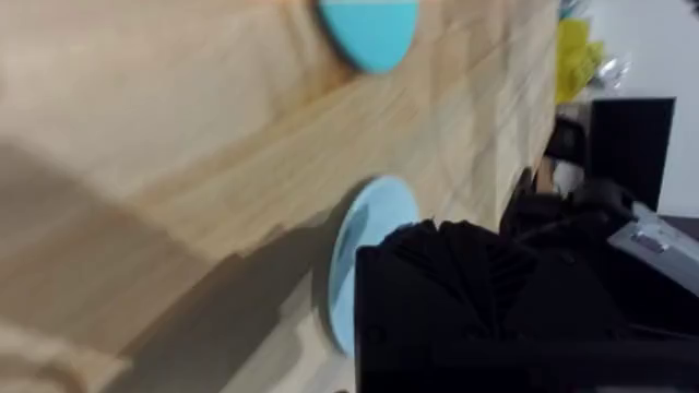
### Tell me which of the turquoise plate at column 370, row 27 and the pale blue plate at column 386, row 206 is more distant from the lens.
The pale blue plate.

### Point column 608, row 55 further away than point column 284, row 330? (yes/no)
Yes.

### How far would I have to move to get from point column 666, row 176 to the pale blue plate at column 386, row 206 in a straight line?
241.7 cm.

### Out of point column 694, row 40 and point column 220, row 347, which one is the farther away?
Point column 694, row 40.

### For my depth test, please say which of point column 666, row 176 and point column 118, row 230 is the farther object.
Point column 666, row 176.

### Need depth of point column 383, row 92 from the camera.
25.1 cm.

